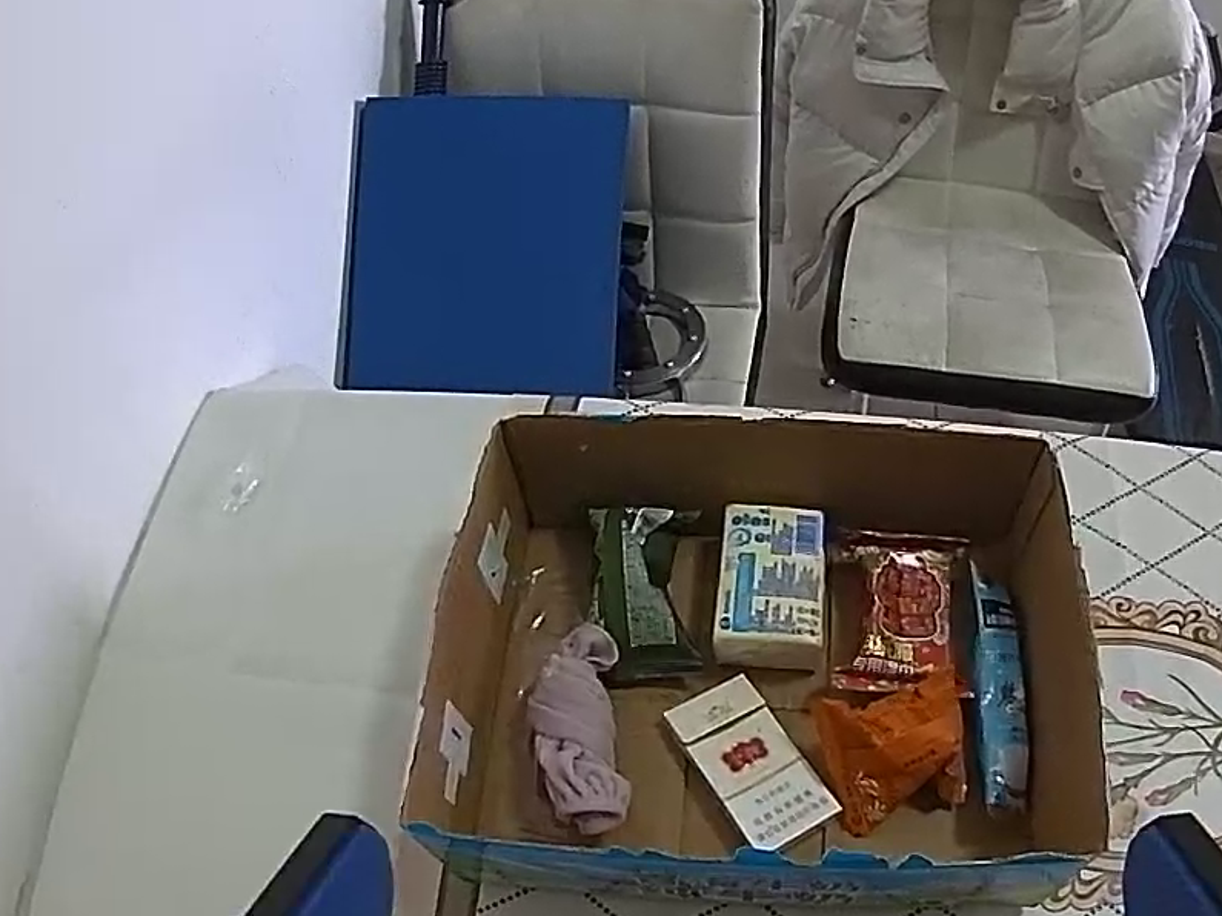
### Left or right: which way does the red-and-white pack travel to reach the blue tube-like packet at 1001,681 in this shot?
right

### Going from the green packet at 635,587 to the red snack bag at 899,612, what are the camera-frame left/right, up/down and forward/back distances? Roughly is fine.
15 cm to the right, 2 cm down, 1 cm forward

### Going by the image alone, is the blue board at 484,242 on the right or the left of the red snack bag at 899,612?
left

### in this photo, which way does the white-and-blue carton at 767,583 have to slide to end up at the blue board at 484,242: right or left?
left

